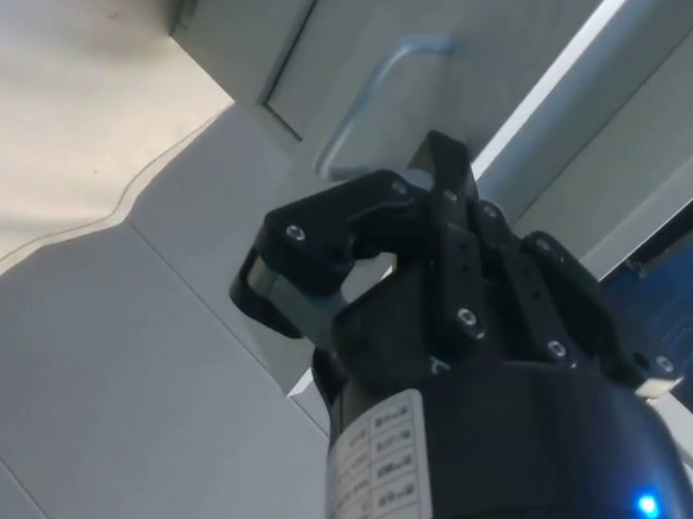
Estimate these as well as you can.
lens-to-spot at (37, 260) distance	124.7 centimetres
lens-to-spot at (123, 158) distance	62.8 centimetres
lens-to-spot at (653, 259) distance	231.8 centimetres
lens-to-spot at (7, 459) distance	114.4 centimetres
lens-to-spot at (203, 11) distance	51.7 centimetres
